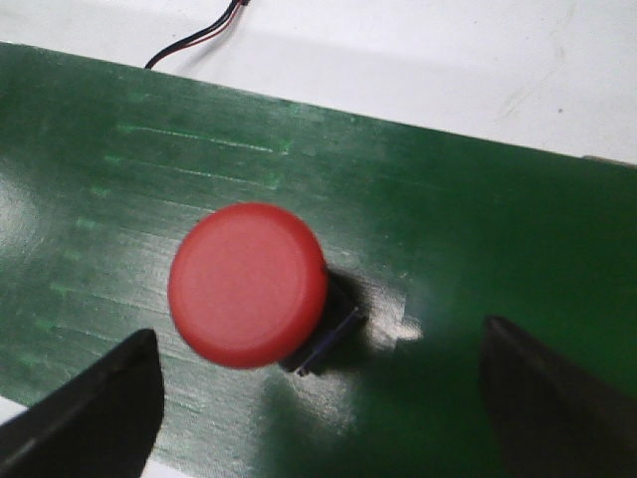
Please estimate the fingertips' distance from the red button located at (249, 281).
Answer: 2.7 centimeters
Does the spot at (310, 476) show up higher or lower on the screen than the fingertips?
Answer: lower
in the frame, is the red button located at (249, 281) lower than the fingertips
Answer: no
